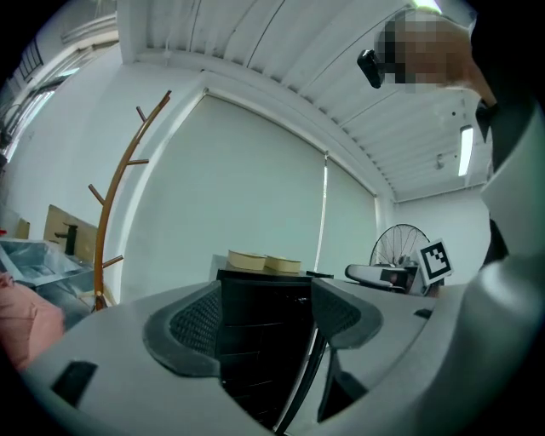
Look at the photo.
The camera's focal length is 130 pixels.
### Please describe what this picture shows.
The picture is a wide-angle view from a gripper in a white-walled room, showing two dark gripper fingers in the foreground, large pale panels behind them, and a person with a blurred face at the upper right.

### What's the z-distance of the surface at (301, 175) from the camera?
138.9 centimetres

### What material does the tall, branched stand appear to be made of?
The stand appears to be made of wood.

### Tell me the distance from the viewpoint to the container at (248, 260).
37.3 centimetres

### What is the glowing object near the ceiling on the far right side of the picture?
It is an elongated light fixture.

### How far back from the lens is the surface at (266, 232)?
110.3 centimetres

